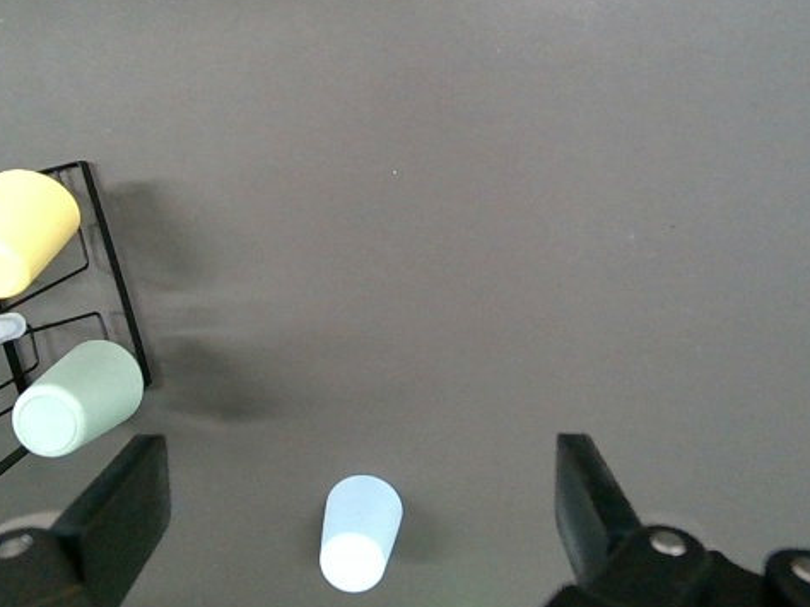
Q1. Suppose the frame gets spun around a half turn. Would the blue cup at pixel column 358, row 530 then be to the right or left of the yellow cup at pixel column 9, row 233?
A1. Left.

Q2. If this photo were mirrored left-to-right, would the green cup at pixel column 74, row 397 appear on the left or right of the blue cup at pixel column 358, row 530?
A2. Right.

